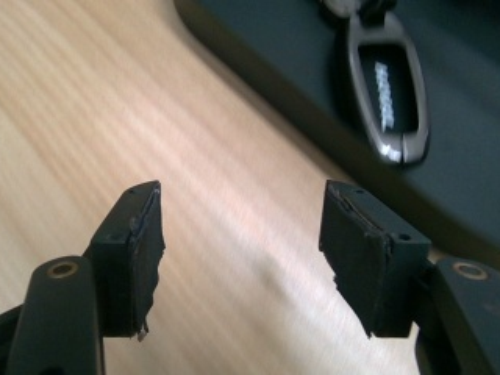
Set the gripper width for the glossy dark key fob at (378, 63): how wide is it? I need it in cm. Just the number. 4
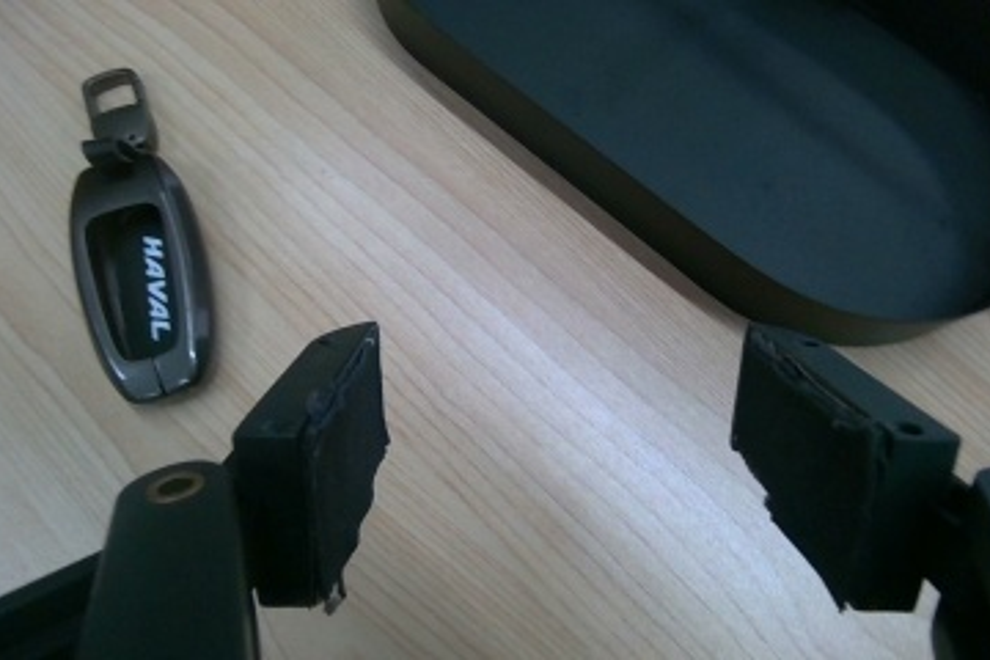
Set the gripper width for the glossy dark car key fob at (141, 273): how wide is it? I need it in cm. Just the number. 4
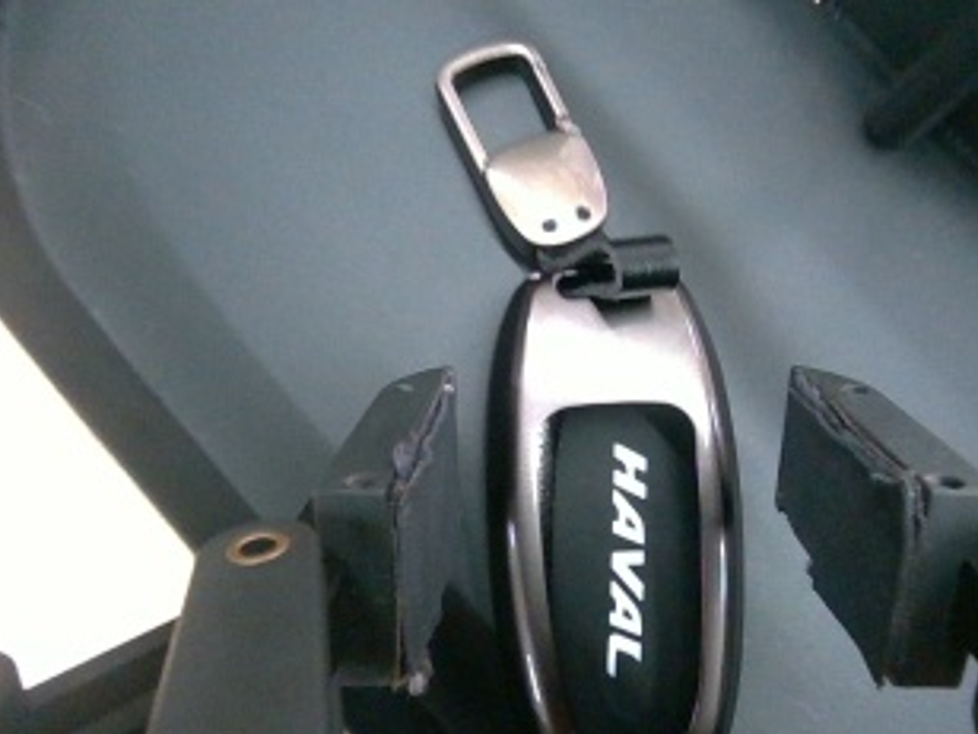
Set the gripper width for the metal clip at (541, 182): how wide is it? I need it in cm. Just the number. 2
